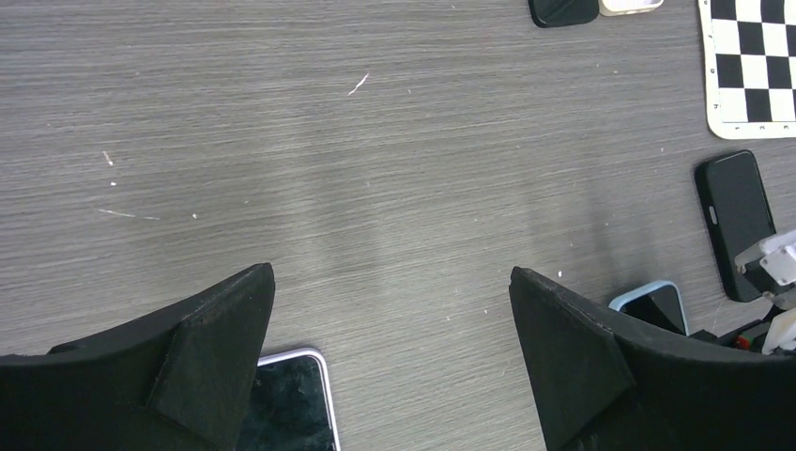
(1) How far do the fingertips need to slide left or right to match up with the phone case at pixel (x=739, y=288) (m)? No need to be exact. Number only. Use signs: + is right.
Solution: +0.35
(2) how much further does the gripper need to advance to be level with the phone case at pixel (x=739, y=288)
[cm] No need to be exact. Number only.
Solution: 13
